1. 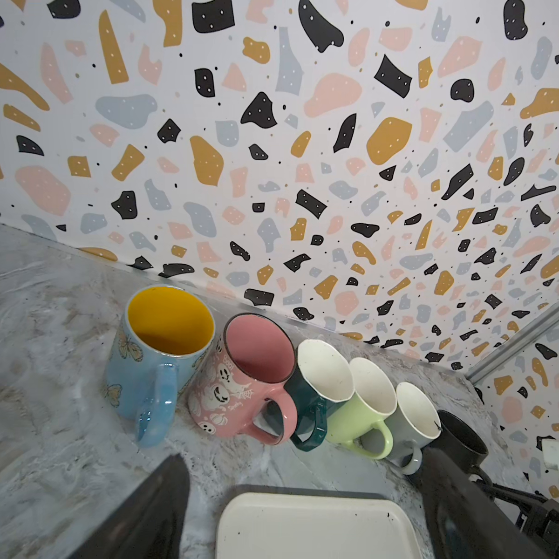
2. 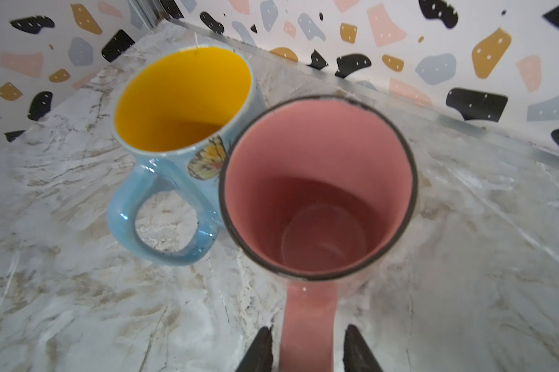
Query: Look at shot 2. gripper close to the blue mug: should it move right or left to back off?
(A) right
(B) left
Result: A
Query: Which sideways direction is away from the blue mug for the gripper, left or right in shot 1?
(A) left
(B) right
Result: B
